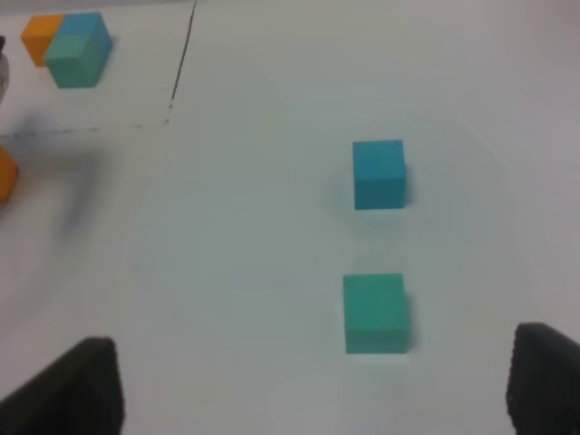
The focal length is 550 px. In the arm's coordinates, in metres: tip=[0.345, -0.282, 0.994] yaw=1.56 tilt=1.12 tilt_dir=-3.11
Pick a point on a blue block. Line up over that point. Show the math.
Blue block: pixel (378, 173)
Where the gripper would land: below the picture
Error right in the picture: about 0.053 m
Error up in the picture: about 0.216 m
Picture right, in the arm's axes = (cos(yaw), sin(yaw)) = (cos(1.56), sin(1.56)) = (0.011, 1.000)
Picture up, in the arm's axes = (-sin(yaw), cos(yaw)) = (-1.000, 0.011)
Move = error right * picture right + error up * picture up = 0.053 * (0.011, 1.000) + 0.216 * (-1.000, 0.011) = (-0.215, 0.055) m
Target = tip + move = (0.345, -0.282) + (-0.215, 0.055) = (0.130, -0.227) m
Length of the move = sqrt((-0.215)^2 + 0.055^2) = 0.222 m
Lined up to begin with (within 0.02 m)? 0.222 >= 0.02, so no
